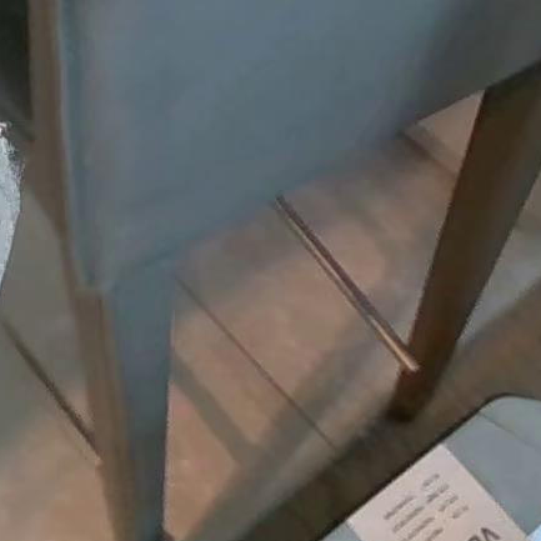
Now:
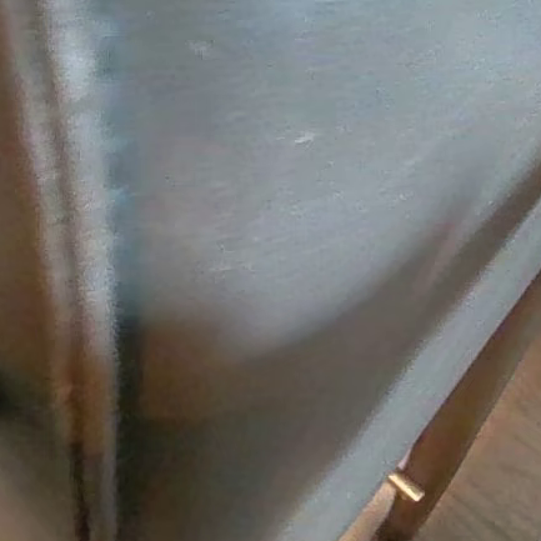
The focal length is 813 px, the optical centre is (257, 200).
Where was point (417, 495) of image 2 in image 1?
[414, 366]
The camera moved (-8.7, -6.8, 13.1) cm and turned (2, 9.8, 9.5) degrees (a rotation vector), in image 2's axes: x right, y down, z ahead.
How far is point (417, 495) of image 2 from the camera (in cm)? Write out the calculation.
In image 1: (414, 366)
Lens distortion: small
Without the rotation = (414, 366) rotated by (-2, -9.8, -9.5) degrees = (301, 375)
Shift in y = 375 − 495 = -120 px
Pixels from centre = 375 − 200 = 175 px
Depth = (focal length × move down − pixels from centre × move ahead) ÷ shift = (813 × (-6.8) − 175 × 13.1) ÷ (-120) = (-5528.4 − 2292.5) ÷ (-120) = -7820.9 ÷ (-120) = 65.2 cm
